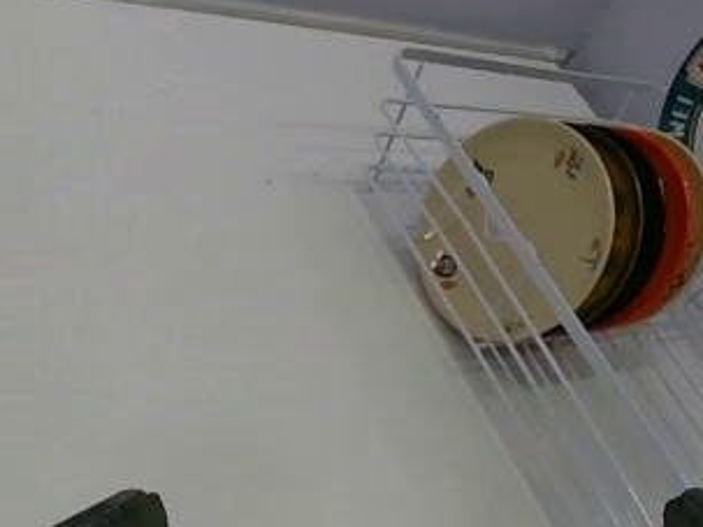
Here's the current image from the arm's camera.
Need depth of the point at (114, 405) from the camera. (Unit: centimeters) Roughly 47.9 centimeters.
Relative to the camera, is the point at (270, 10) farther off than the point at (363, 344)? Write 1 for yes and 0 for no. 1
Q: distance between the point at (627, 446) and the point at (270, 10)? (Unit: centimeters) Best guess: 48.9 centimeters.
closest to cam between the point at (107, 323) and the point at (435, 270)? That's the point at (107, 323).
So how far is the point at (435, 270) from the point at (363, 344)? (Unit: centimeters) Around 9.1 centimeters, point to point.
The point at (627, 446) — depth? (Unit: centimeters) Maybe 62.6 centimeters.
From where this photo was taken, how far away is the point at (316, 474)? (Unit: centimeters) Approximately 49.9 centimeters.
